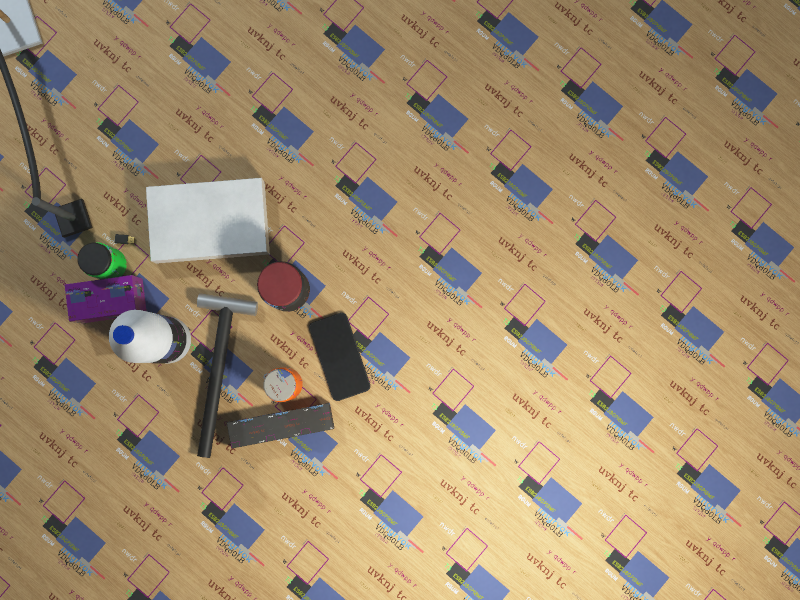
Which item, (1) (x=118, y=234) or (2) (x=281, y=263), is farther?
(1) (x=118, y=234)

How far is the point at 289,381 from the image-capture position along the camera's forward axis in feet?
5.873

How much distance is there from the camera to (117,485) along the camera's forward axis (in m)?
1.892

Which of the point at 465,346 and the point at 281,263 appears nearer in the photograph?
the point at 281,263

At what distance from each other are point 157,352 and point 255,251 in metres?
0.294

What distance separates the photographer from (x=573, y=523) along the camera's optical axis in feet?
6.184

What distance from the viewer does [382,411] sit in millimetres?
1900

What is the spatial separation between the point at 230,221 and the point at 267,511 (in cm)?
54.3

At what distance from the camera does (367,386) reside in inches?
74.59

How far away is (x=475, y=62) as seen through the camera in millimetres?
1944

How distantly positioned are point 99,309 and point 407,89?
706 millimetres

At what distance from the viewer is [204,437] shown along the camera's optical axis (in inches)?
73.70

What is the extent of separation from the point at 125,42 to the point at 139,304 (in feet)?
1.679

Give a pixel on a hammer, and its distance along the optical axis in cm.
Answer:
(218, 360), 188.1 cm

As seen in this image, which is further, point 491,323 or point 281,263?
point 491,323

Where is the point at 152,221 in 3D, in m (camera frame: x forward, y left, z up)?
(1.880, 0.459, 0.146)

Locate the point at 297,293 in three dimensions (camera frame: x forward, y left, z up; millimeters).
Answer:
(1780, 180, 11)

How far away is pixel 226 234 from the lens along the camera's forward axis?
187.8 cm
